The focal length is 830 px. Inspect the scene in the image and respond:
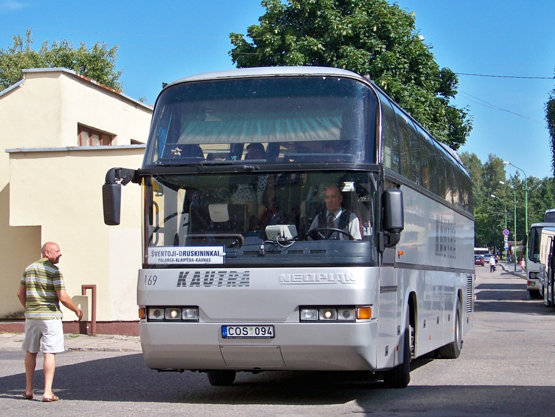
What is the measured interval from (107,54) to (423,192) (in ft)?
119

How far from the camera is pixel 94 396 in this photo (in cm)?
941

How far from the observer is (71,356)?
14.5 m

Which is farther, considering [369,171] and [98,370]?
[98,370]

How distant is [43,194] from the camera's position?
17547 mm

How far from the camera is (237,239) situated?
828 cm

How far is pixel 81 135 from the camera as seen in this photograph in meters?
20.4

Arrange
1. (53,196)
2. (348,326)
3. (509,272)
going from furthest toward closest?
(509,272), (53,196), (348,326)

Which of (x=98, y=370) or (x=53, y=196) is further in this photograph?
(x=53, y=196)

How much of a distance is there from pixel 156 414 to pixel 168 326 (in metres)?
0.88

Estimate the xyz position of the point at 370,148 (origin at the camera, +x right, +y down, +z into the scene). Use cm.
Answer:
(93, -60, 834)

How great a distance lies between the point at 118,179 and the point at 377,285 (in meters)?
2.84

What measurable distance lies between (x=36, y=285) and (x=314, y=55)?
19554 mm

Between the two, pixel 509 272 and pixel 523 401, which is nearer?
pixel 523 401

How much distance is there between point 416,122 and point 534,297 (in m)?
27.4

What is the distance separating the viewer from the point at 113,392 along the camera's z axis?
383 inches

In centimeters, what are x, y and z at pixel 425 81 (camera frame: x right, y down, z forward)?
(484, -415, 2733)

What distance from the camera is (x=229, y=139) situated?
8562 mm

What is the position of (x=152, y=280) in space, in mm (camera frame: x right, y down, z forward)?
(-1266, 725, 8414)

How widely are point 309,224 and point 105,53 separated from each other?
126 ft

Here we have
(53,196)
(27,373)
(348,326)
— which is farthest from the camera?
(53,196)

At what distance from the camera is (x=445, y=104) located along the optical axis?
2969 centimetres

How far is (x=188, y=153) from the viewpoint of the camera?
8617 mm
